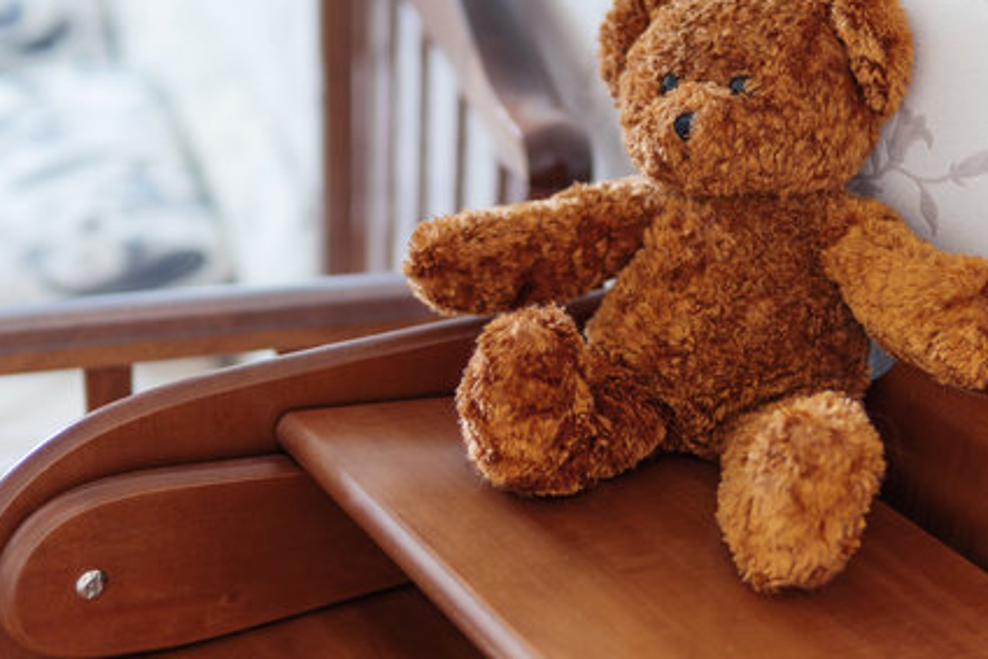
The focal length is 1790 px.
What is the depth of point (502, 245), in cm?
84.5
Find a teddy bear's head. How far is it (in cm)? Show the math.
Location: (756, 80)
Endpoints: (614, 94), (909, 64)
Size in pixels = sqrt((909 - 614)**2 + (94 - 64)**2) = 297 px
True size ~ 13.2 cm
Distance from the camera = focal length * true size / size in pixels = 1790 * 13.2 / 297 = 79.6 cm
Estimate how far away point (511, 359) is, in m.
0.773
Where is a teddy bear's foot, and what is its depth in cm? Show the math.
Location: (548, 408)
Endpoints: (474, 355), (630, 466)
Size in pixels = sqrt((630 - 474)**2 + (466 - 355)**2) = 191 px
True size ~ 8.4 cm
Distance from the camera = focal length * true size / size in pixels = 1790 * 8.4 / 191 = 78.7 cm
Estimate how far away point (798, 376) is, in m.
0.825
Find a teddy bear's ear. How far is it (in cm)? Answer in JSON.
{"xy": [867, 31], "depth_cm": 79.1}
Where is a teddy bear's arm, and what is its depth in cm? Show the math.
Location: (530, 247)
Endpoints: (411, 280), (653, 213)
Size in pixels = sqrt((653 - 411)**2 + (280 - 213)**2) = 251 px
True size ~ 12.0 cm
Distance from the camera = focal length * true size / size in pixels = 1790 * 12.0 / 251 = 85.6 cm
